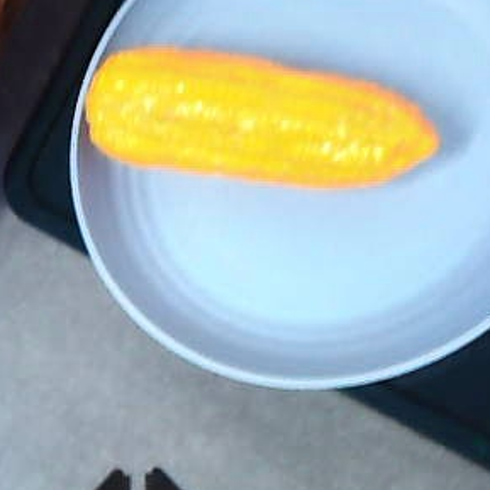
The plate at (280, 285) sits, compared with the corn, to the right in the photo.
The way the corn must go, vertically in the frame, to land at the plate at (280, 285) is down.
